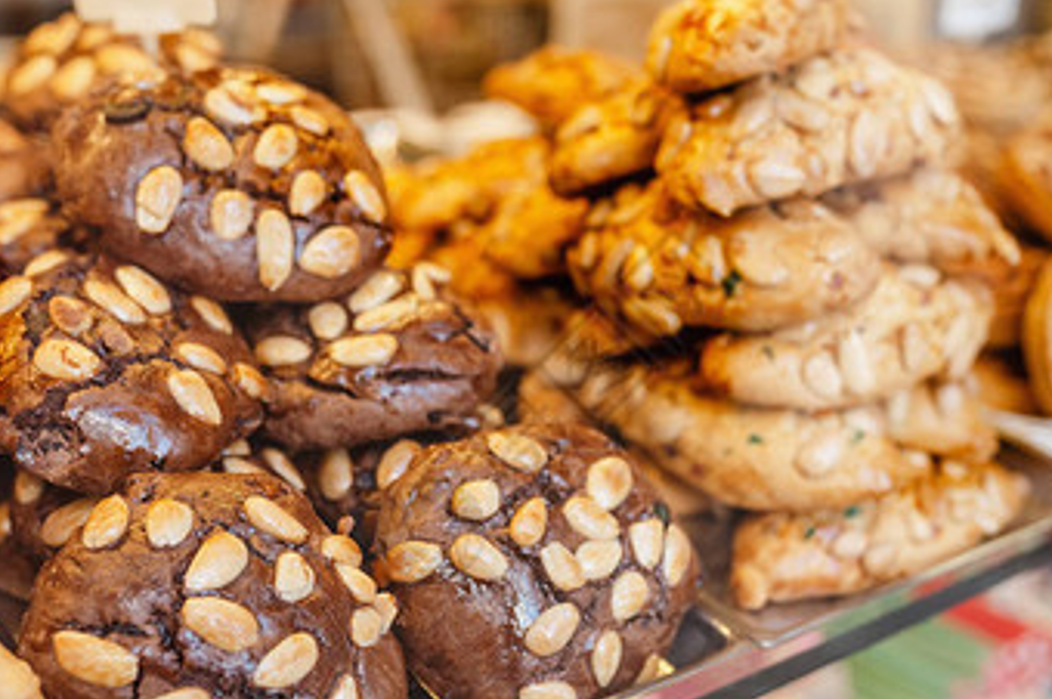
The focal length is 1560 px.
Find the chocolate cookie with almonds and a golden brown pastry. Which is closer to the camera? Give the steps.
Chocolate cookie with almonds: pixel (218, 660), depth: about 36.8 cm
Golden brown pastry: pixel (719, 264), depth: about 47.0 cm
Depths: 36.8 < 47.0
Answer: chocolate cookie with almonds
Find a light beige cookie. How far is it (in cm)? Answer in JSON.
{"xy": [750, 443], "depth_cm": 49.0}
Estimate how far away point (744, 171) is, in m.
0.459
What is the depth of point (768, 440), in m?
0.489
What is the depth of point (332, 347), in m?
0.430
